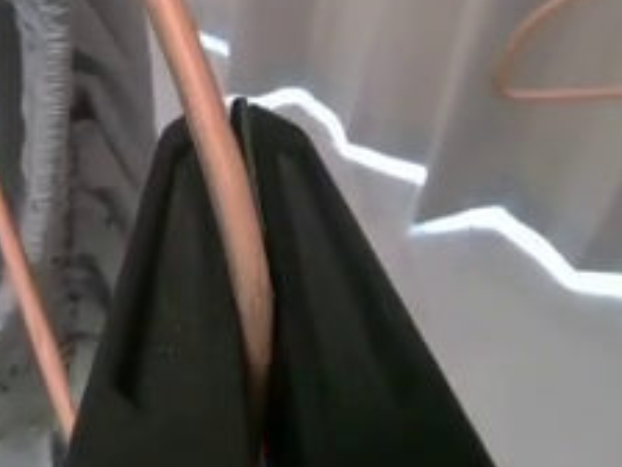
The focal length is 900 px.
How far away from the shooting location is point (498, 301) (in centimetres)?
144.3

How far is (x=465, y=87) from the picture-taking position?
4.428 ft

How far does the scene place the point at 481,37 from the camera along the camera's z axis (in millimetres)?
1288

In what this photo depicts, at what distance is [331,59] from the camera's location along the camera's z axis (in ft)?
4.987

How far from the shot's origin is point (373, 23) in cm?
140.8

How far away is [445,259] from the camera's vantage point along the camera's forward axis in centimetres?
148.4

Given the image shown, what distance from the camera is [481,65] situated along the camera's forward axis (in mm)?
1318

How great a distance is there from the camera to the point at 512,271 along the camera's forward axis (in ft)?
4.873

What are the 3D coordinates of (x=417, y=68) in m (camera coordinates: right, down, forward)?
(0.163, -0.261, 1.425)

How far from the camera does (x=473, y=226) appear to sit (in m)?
1.527

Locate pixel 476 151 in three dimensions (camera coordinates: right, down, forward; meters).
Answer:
(0.249, -0.130, 1.434)
